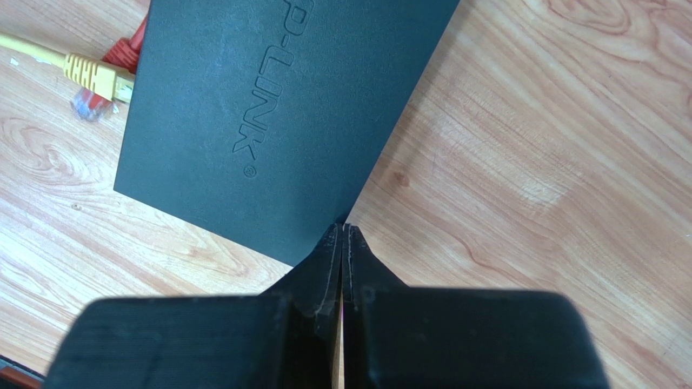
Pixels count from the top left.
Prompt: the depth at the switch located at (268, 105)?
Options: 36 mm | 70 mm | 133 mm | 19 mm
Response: 133 mm

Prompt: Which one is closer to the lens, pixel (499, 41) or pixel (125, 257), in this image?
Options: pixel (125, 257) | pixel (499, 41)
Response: pixel (499, 41)

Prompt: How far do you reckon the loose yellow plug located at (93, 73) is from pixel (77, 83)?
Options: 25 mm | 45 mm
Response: 25 mm

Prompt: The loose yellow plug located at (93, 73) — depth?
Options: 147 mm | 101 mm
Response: 147 mm

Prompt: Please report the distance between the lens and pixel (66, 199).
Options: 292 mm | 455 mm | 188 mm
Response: 188 mm

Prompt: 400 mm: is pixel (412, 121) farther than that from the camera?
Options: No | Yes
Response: No

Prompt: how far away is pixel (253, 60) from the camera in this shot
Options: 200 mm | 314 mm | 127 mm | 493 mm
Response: 127 mm

